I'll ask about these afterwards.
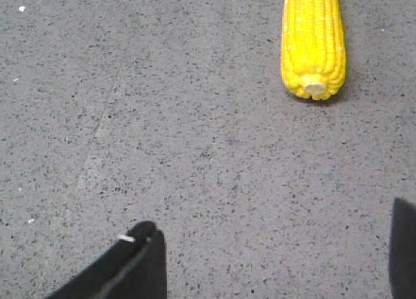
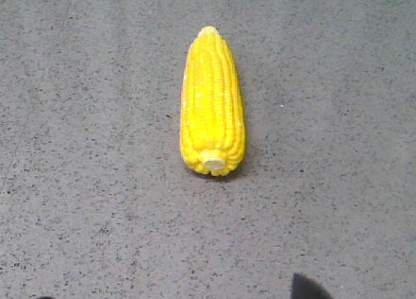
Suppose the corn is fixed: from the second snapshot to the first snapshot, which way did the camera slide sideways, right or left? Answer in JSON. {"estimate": "left"}
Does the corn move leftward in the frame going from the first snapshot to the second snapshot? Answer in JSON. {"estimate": "yes"}
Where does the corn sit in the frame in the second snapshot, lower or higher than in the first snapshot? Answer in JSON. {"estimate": "lower"}
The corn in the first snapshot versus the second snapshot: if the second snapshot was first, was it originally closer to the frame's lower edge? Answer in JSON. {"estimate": "yes"}
